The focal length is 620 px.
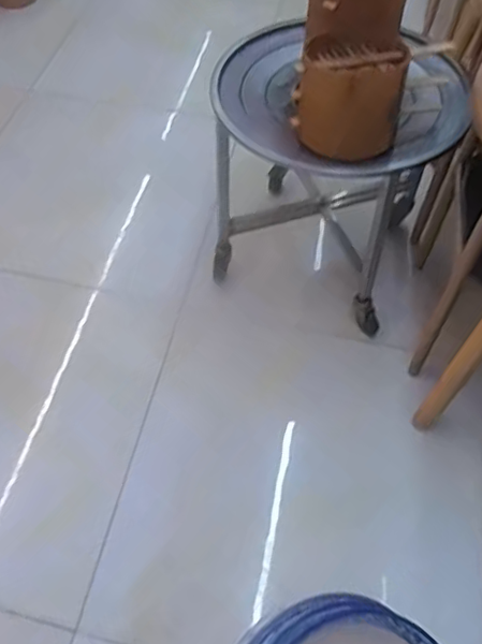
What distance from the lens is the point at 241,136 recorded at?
1.24m

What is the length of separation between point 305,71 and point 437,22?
4.076ft

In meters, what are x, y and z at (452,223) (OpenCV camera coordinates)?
(0.509, -0.240, 1.528)

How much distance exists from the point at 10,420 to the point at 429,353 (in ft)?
3.60

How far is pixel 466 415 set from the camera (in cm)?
142.6

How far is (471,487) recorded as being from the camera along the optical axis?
1.38 metres

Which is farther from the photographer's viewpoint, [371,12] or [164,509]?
[164,509]

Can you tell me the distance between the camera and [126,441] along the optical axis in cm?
141.2

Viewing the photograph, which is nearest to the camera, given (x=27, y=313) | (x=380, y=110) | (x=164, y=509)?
(x=380, y=110)

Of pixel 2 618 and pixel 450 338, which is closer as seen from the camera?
pixel 2 618

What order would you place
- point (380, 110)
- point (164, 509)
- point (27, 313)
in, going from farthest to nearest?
1. point (27, 313)
2. point (164, 509)
3. point (380, 110)

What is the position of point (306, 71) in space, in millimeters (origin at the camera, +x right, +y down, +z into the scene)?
(125, -480, 1171)

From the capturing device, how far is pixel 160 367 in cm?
148.6

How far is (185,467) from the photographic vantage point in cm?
138.5

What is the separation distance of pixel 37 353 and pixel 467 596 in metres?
1.16

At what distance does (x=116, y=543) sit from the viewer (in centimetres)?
130.7

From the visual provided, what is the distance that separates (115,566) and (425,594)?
2.050 feet

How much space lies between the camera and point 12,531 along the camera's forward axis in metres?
1.43

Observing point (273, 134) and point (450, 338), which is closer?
point (273, 134)

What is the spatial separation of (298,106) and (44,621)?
1.12 meters

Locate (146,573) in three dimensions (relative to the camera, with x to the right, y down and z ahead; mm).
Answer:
(-194, 510, 1299)

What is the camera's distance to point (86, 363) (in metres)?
1.56

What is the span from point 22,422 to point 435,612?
1096 mm
